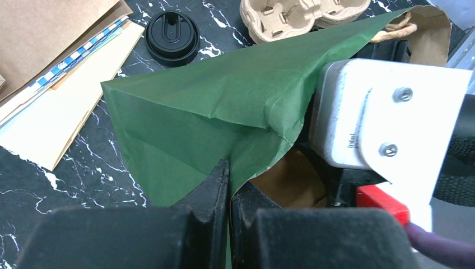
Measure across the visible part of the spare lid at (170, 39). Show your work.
True size ~ 8.5 cm
Edges: (145, 39), (199, 39)
Size in pixels = 199 - 145 = 54 px
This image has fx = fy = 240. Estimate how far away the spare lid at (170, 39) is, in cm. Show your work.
Distance = focal length * true size / size in pixels = 240 * 8.5 / 54 = 37.8 cm
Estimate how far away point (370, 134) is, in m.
0.09
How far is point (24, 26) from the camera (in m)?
0.34
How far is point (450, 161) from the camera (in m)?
0.13
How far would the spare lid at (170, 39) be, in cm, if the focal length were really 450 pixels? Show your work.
Distance = focal length * true size / size in pixels = 450 * 8.5 / 54 = 70.8 cm
